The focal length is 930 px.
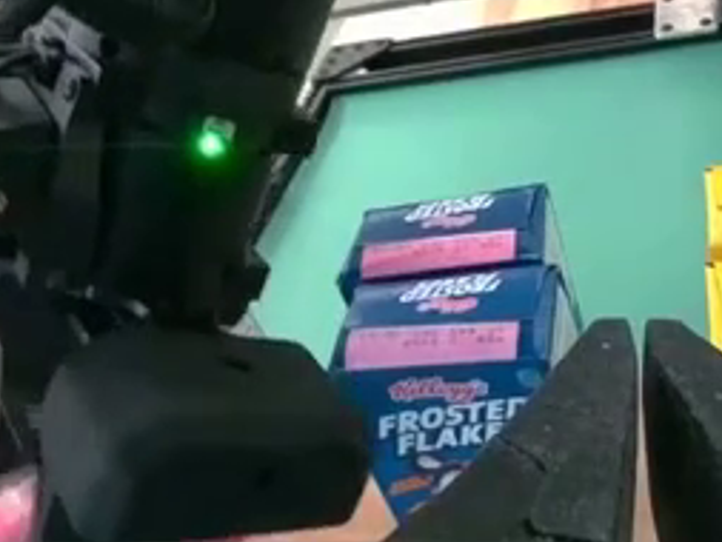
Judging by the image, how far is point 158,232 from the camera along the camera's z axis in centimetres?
22.7

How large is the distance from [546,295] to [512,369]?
0.091ft

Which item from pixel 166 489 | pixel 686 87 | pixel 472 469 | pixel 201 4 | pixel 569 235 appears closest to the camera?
pixel 472 469

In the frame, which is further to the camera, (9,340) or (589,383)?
(9,340)

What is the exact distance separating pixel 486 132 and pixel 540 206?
364 millimetres

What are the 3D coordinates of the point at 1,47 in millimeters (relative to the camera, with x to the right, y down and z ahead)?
(-78, -50, 222)

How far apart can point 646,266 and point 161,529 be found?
387mm

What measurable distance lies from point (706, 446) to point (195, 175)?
170 mm

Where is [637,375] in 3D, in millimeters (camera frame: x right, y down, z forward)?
(27, 10, 88)

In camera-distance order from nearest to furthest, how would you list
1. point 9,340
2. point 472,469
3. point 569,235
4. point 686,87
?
point 472,469 < point 9,340 < point 569,235 < point 686,87

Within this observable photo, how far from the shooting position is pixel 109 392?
7.45 inches

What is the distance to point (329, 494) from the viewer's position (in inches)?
7.96

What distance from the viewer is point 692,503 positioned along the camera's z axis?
7.7 centimetres

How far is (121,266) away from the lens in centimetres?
22.9

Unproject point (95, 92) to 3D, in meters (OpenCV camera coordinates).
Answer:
(-0.056, -0.039, 0.214)

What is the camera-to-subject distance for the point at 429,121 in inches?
28.09

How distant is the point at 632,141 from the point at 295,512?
1.541ft

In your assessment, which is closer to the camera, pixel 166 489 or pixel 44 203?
pixel 166 489

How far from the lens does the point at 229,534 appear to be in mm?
193

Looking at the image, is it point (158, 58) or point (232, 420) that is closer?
point (232, 420)

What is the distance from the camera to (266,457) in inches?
7.45

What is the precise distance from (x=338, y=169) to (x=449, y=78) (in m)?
0.13

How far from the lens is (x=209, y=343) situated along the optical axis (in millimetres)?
214
